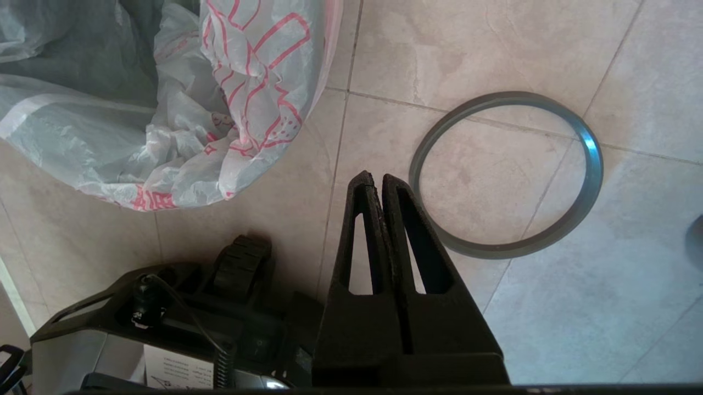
**Please tell me the depth of the spot at pixel 596,46 as seen from the camera. A rough figure will do.**
16 inches.

**Please tell me the depth of the spot at pixel 134,152 as seen from the camera. A rough figure will do.**
10 inches.

**Please tell me the depth of the spot at pixel 51,112 as seen from the camera. A rough figure will do.**
9 inches.

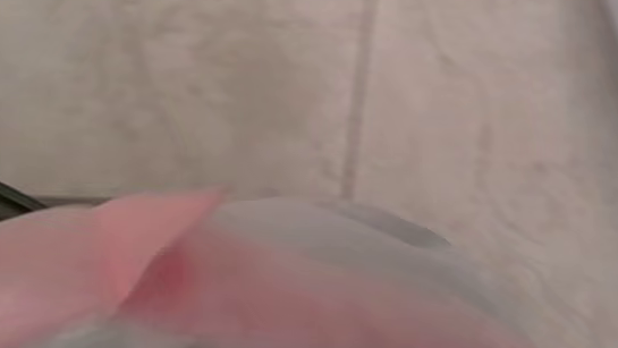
**Please tell me the depth of the spot at pixel 43,54 as seen from the camera. A rough figure will do.**
15 inches.

**Please tell me the depth of the spot at pixel 436,186 as seen from the camera. A rough figure will do.**
14 inches.

**Please tell me the depth of the spot at pixel 112,162 as seen from the camera. A rough figure will do.**
15 inches.

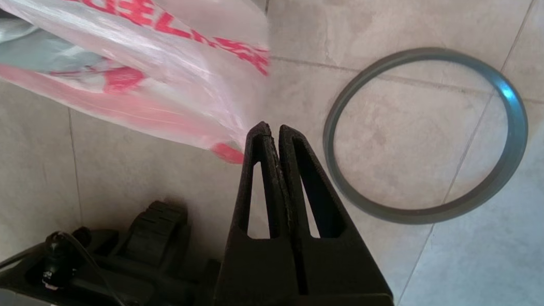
**Please tell me the depth of the spot at pixel 278,38 as seen from the camera. A rough figure will do.**
17 inches.

**Please tell me the depth of the spot at pixel 223,181 as seen from the camera. A rough figure will do.**
22 inches.

**Please tell me the depth of the spot at pixel 447,127 as seen from the camera. A rough figure will do.**
18 inches.

